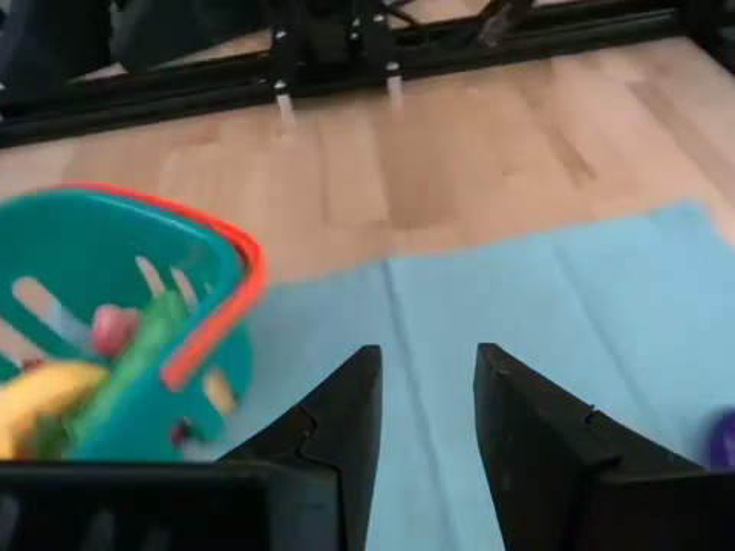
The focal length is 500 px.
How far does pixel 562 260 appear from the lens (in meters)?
0.314

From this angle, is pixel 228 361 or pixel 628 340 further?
pixel 628 340

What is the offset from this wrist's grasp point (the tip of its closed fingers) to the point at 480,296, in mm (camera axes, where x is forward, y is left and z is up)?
(196, -56, 7)

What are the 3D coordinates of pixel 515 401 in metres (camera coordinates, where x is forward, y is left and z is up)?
(0.077, -0.023, -0.020)

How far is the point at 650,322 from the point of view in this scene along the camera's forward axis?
0.278m

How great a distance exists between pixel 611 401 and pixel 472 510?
93mm

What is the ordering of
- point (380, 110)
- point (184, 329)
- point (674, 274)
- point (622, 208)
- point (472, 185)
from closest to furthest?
point (184, 329) < point (674, 274) < point (622, 208) < point (472, 185) < point (380, 110)

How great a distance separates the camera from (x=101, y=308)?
0.310m

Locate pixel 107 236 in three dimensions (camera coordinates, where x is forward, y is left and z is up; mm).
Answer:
(282, 146, 22)

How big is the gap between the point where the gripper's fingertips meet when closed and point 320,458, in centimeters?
5.3

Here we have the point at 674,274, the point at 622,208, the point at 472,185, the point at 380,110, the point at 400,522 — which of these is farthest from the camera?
the point at 380,110

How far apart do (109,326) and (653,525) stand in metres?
0.311

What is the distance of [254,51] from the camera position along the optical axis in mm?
530

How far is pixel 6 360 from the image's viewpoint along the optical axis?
11.16 inches

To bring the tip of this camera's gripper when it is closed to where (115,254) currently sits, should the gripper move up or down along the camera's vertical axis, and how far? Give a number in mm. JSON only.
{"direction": "up", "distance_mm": 32}

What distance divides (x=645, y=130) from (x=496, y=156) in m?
0.125

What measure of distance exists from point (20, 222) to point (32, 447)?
11.7 centimetres

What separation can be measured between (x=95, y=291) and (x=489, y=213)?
0.263 metres

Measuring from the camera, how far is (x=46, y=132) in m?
0.491

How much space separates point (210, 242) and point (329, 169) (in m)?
0.194

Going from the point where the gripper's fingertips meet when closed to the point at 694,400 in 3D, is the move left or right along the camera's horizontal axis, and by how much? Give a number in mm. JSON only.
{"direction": "right", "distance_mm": 154}

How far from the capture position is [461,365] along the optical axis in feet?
0.905

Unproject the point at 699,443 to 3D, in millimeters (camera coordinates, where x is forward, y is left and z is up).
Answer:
(233, -161, -82)

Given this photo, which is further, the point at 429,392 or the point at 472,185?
the point at 472,185

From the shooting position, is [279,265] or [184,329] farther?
[279,265]

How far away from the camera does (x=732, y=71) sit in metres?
0.434

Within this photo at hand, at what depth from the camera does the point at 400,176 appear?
39.4 cm
